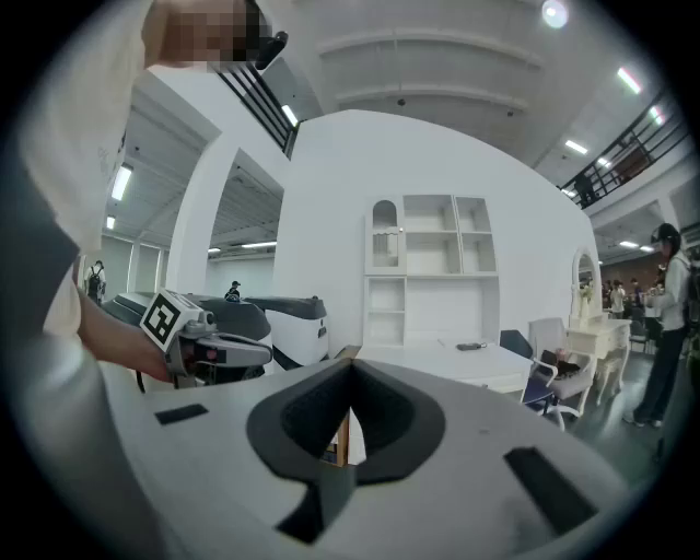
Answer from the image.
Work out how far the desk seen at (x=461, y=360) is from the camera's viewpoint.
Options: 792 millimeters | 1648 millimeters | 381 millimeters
792 millimeters
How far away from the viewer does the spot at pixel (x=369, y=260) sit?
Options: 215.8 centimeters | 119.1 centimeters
119.1 centimeters
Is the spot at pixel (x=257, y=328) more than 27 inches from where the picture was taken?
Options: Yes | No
No
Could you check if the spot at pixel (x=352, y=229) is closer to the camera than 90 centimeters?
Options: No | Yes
No
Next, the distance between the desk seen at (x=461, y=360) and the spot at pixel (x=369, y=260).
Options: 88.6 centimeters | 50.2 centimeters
88.6 centimeters
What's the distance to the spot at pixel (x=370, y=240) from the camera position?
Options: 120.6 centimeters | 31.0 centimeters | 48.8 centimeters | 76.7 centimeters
120.6 centimeters
